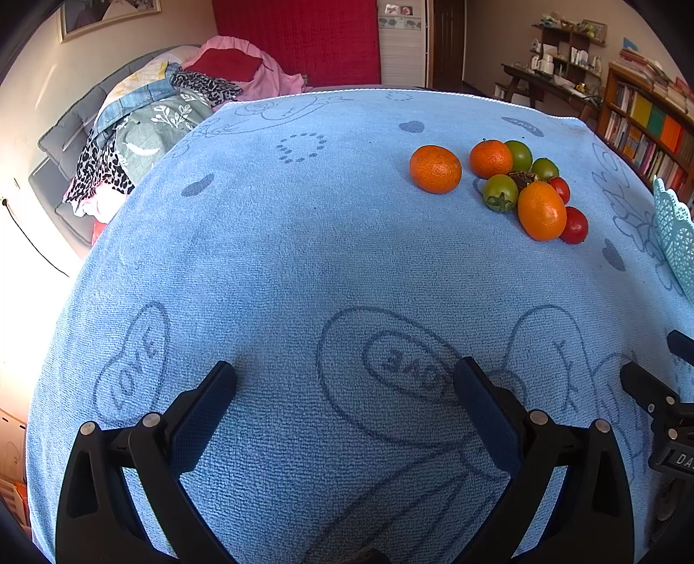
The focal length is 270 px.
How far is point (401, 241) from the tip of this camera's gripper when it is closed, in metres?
0.075

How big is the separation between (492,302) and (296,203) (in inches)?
5.57

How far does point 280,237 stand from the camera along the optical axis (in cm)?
16.0

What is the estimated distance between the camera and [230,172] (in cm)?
21.8

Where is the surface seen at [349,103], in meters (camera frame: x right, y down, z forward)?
(0.008, -0.262, 0.318)

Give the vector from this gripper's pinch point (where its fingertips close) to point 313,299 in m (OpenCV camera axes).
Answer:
(-0.015, -0.028, 0.003)

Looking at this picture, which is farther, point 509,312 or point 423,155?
point 423,155

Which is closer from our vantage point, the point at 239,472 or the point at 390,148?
the point at 239,472

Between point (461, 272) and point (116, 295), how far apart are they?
231 mm

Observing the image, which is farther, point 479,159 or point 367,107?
point 367,107

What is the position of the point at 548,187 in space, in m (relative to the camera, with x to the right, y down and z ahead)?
(0.141, -0.068, 0.134)

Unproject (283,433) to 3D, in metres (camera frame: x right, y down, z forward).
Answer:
(-0.025, 0.060, 0.096)

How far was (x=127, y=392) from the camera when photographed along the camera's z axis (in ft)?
0.328

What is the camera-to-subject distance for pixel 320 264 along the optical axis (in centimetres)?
14.6

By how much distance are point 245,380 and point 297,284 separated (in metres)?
0.056

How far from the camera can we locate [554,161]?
0.225m

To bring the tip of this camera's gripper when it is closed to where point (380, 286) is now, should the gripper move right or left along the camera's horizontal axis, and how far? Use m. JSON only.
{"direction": "right", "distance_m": 0.019}

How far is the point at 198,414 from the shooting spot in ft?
0.240

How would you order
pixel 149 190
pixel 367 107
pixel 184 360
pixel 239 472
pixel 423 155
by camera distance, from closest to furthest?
pixel 239 472 < pixel 184 360 < pixel 423 155 < pixel 149 190 < pixel 367 107

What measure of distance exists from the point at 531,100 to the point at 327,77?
2.176 metres

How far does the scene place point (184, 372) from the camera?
0.110m

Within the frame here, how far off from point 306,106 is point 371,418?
38.4cm

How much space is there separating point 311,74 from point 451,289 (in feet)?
10.182

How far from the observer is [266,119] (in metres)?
0.296

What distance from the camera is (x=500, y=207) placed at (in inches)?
6.38

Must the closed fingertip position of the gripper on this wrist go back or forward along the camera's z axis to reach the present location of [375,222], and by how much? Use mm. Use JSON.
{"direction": "forward", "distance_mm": 35}

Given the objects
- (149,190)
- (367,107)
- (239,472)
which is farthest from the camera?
(367,107)
